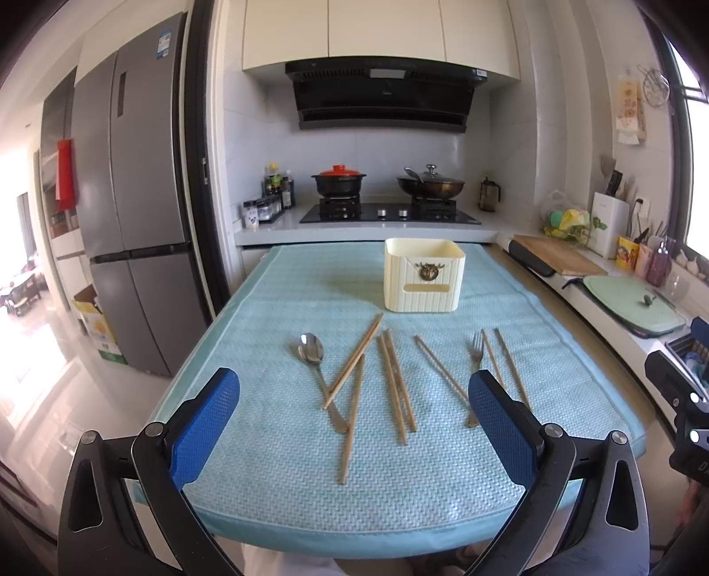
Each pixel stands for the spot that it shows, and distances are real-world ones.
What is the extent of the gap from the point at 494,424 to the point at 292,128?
5.204ft

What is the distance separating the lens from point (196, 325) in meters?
1.111

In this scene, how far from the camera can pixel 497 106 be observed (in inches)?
42.50

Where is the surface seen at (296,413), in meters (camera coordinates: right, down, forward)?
(-0.077, 0.165, 0.345)

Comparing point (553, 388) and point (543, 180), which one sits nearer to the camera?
point (553, 388)

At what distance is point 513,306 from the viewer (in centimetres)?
57.7

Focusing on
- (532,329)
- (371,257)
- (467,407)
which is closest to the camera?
(467,407)

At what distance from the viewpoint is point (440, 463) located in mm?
266

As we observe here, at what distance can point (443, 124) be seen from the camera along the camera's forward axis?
3.882ft

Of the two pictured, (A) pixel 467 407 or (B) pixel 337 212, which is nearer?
(A) pixel 467 407

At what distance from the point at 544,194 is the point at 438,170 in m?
0.629

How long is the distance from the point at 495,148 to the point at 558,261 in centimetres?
96.2

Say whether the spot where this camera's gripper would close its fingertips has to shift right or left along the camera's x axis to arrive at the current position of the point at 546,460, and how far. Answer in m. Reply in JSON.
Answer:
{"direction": "right", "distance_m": 0.056}

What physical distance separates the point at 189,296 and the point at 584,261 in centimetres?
150.2

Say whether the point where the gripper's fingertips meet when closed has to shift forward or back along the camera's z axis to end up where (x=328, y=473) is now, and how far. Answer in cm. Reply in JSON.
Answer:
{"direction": "forward", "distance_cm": 13.2}

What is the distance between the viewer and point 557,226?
869mm

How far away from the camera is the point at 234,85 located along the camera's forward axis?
0.794m

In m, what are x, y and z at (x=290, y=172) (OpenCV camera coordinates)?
(-0.342, -0.669, 1.379)

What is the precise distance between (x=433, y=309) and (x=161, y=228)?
106.3cm

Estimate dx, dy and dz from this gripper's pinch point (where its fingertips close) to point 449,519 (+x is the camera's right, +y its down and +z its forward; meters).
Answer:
(0.102, 0.201, 0.070)

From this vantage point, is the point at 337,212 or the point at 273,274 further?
the point at 337,212

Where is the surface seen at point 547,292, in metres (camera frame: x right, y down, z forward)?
(0.554, -0.003, 0.639)

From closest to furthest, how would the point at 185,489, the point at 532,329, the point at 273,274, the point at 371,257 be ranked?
the point at 185,489
the point at 532,329
the point at 273,274
the point at 371,257

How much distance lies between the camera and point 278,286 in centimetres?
69.8

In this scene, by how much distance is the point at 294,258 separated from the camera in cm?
87.4

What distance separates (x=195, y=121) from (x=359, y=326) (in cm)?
89.3

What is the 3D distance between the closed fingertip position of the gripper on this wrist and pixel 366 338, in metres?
0.365
